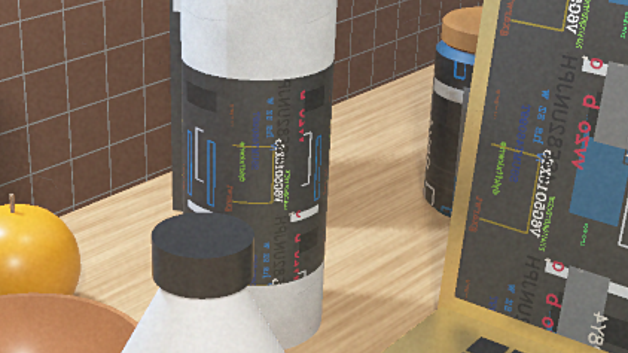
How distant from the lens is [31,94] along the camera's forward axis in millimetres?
969

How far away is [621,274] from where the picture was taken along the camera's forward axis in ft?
1.865

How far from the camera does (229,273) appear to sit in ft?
1.069

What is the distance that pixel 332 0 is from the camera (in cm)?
55.2

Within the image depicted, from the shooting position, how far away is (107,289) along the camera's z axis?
2.156 feet

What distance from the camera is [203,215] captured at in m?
0.346
